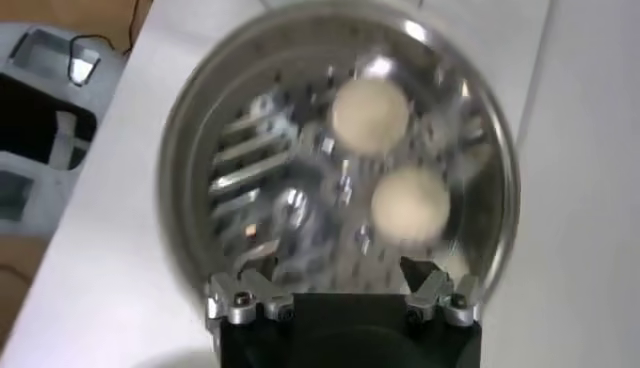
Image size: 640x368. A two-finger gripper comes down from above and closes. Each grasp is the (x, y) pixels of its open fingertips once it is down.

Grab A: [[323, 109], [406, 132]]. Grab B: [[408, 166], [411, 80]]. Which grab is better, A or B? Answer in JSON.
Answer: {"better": "A", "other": "slips"}

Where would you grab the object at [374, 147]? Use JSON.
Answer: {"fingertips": [[335, 83], [395, 153]]}

